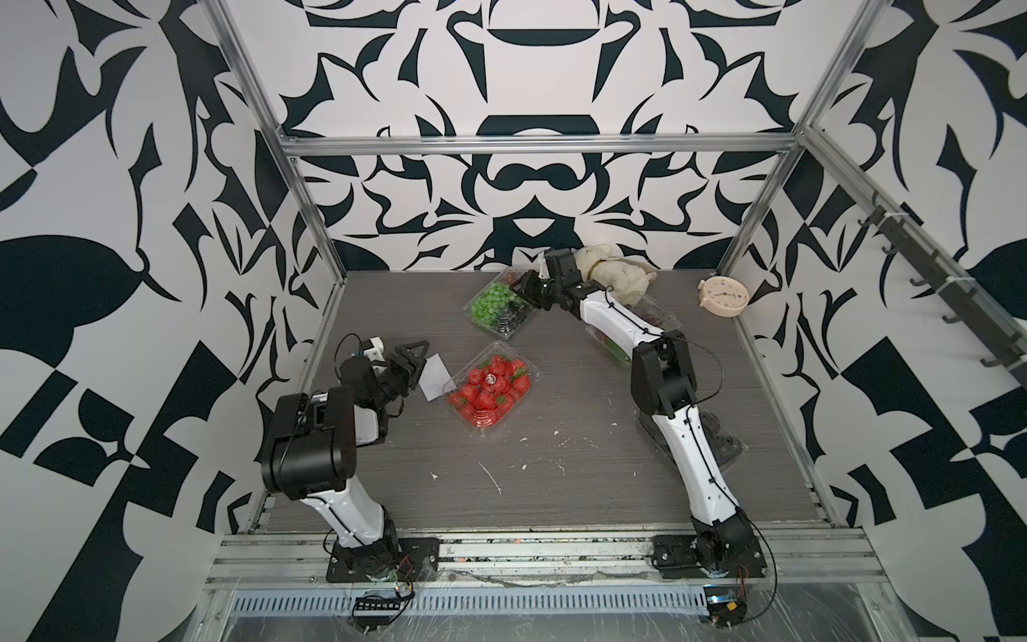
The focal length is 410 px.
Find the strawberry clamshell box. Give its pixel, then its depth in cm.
(499, 383), 90.7 cm
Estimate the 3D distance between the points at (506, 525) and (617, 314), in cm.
46.5
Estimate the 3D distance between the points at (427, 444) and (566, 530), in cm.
34.4
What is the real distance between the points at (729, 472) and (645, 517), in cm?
18.6
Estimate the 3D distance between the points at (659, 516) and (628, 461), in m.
0.117
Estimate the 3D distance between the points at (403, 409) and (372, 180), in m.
0.585
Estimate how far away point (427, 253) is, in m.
1.217
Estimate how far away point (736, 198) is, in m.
1.081
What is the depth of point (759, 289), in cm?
112.1
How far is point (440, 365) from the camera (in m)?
1.018
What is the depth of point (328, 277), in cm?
124.5
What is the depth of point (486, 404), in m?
0.894
